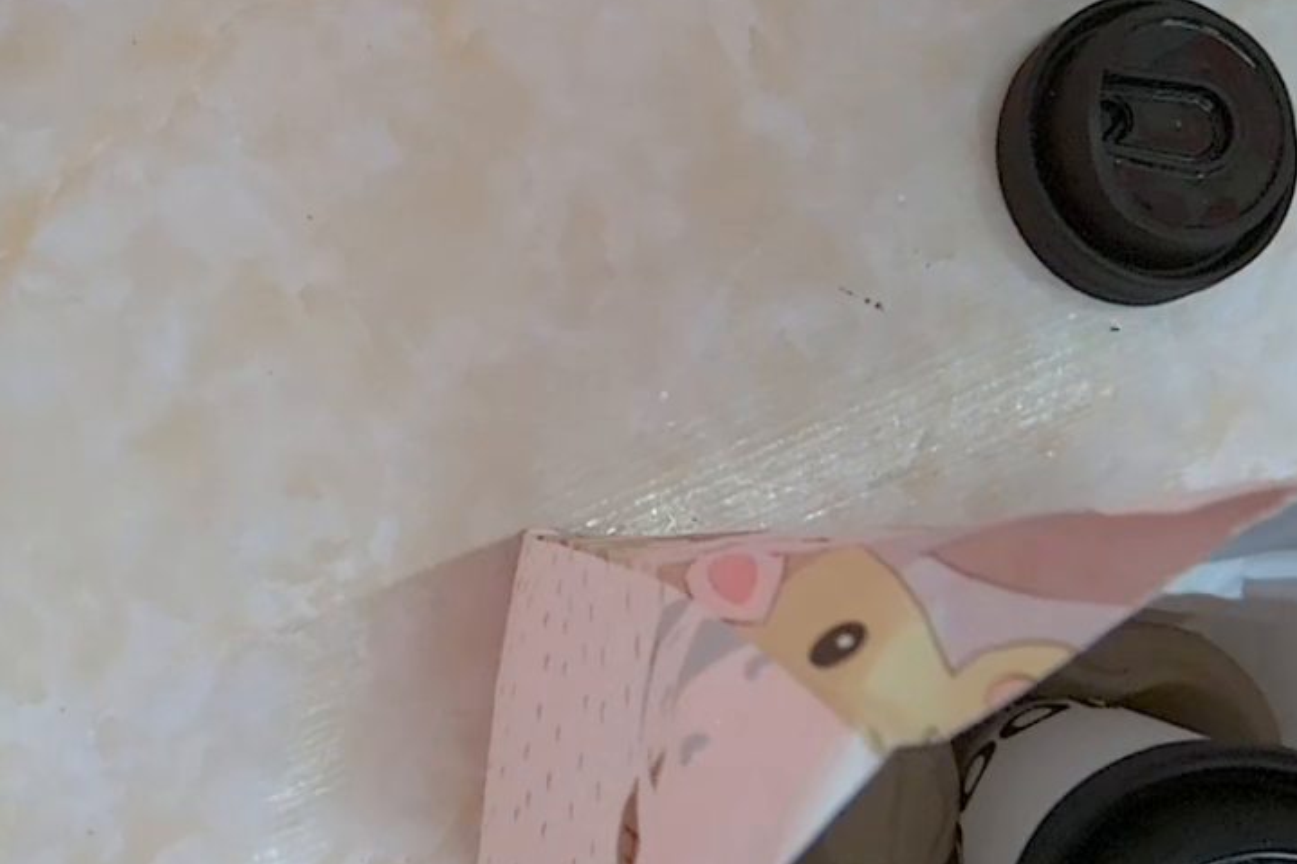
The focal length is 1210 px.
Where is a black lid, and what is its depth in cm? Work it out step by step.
Position in the image: (1146, 128)
Edges: (1022, 232), (1272, 65)
Size in pixels = sqrt((1272 - 1022)**2 + (232 - 65)**2) = 301 px
True size ~ 8.7 cm
Distance from the camera = focal length * true size / size in pixels = 1210 * 8.7 / 301 = 35.0 cm
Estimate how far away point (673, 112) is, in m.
0.38
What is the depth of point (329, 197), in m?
0.37
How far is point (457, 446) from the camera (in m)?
0.36
